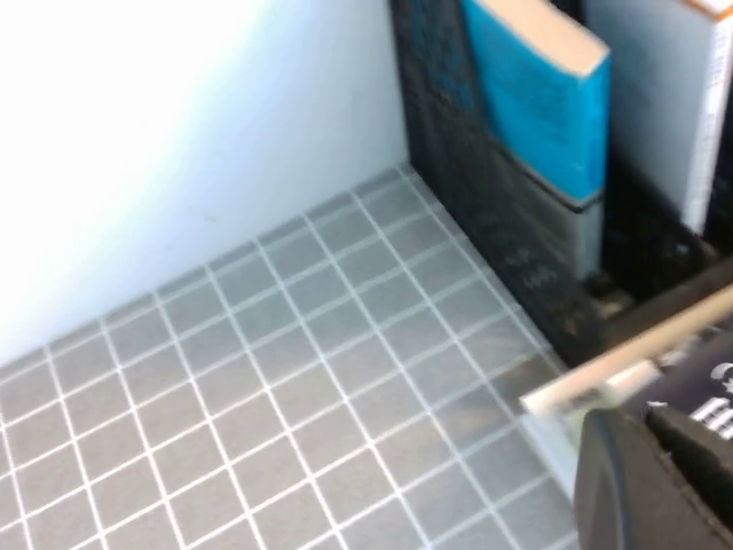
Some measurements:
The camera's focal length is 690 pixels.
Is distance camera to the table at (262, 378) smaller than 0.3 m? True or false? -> false
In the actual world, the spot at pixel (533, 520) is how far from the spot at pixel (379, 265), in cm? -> 25.2 cm
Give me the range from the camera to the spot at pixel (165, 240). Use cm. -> 61.2 cm
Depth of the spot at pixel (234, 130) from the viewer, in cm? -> 56.7 cm
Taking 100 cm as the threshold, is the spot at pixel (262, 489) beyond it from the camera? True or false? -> false
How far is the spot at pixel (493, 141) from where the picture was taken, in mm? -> 490 mm
